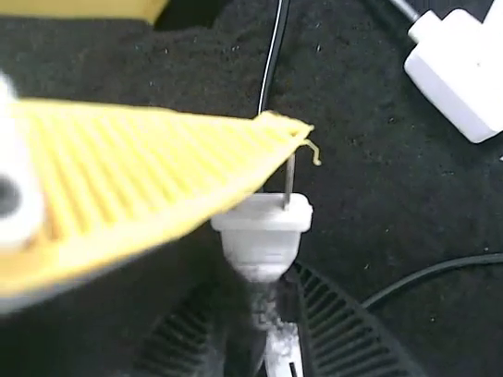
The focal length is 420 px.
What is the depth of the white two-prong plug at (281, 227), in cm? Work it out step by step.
Real size ≈ 2.8 cm
Endpoints: (227, 258), (312, 211)
Size in pixels = √((312 - 227)² + (258 - 211)²) = 97 px
Depth = focal length · real size / size in pixels = 420 · 2.8 / 97 = 12.1 cm
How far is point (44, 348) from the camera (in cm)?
15.9
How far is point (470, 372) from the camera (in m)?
0.177
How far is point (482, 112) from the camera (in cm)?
17.1
